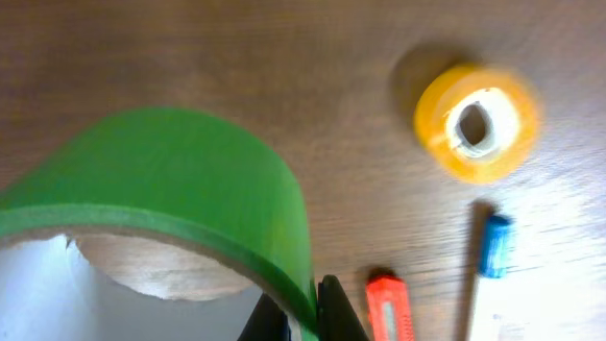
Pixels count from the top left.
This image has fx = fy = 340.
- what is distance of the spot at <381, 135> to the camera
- around 17.9 centimetres
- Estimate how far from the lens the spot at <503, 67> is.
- around 16.7 centimetres
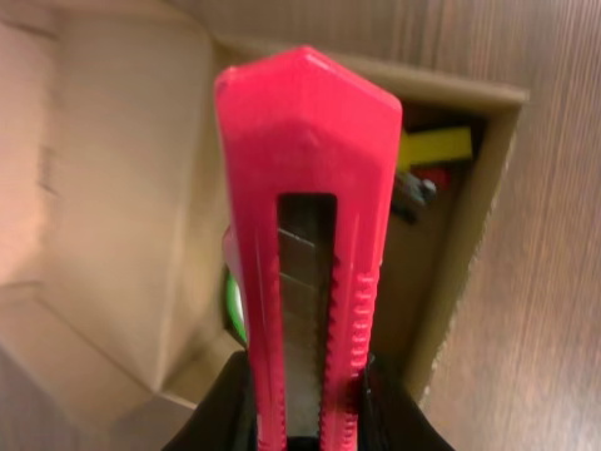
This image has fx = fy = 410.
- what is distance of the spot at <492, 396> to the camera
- around 27.8 centimetres
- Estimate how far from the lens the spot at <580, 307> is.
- around 25.1 centimetres
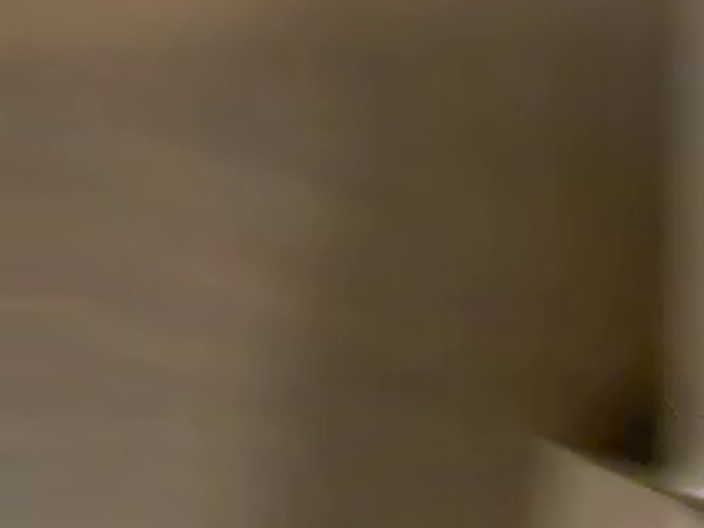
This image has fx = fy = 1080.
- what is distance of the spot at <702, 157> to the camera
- around 34.6 centimetres
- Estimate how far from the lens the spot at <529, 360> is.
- around 33.8 centimetres
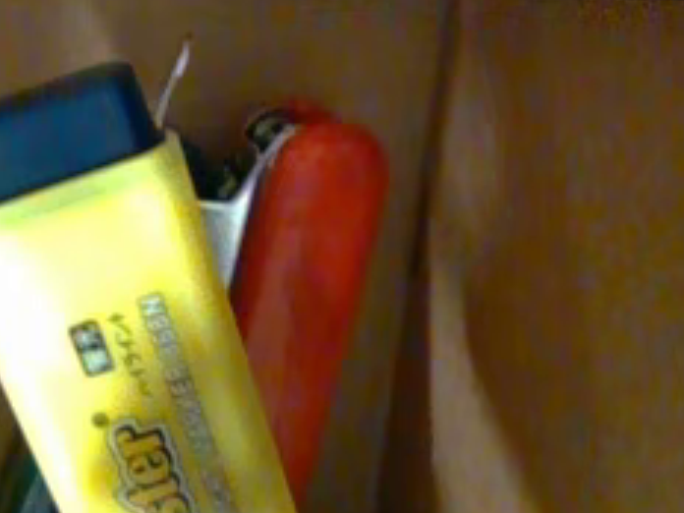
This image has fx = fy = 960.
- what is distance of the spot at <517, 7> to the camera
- around 12.6 centimetres
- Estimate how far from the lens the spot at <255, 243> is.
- around 11.5 centimetres
